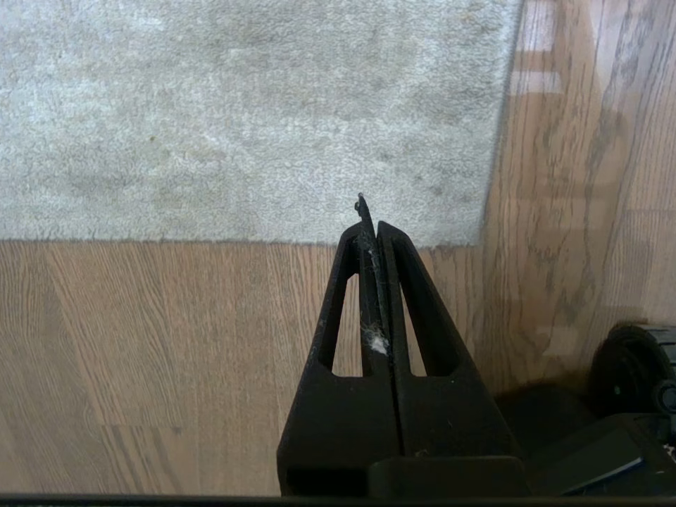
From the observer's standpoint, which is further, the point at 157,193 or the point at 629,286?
the point at 629,286

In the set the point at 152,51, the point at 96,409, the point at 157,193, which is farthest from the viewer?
the point at 96,409

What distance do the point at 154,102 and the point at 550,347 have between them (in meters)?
0.522

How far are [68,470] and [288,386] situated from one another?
1.293 ft

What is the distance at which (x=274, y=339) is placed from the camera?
562mm

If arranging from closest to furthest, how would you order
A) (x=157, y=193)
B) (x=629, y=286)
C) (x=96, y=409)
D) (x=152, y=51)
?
(x=152, y=51) → (x=157, y=193) → (x=629, y=286) → (x=96, y=409)

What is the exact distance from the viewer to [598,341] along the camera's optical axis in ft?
1.812

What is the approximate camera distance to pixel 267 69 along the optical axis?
0.423 metres

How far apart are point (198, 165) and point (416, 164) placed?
0.715ft

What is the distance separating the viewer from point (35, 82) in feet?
1.429

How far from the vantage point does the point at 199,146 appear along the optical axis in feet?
1.492

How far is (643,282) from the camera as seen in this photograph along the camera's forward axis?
0.516 metres

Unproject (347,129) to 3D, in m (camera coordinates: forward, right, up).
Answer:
(0.441, 0.009, 0.119)

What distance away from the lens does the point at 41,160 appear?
46.9 centimetres

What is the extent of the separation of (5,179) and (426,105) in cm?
44.4

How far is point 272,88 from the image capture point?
16.93 inches

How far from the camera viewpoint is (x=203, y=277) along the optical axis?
526 millimetres

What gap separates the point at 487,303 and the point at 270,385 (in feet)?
0.959

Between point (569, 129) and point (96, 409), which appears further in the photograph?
point (96, 409)

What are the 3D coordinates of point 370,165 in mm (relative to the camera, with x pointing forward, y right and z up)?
(452, 32, 87)

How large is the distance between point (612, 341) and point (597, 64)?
30.7 cm

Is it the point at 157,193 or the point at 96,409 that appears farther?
the point at 96,409

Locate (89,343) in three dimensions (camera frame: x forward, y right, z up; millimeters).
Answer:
(579, -319, -117)
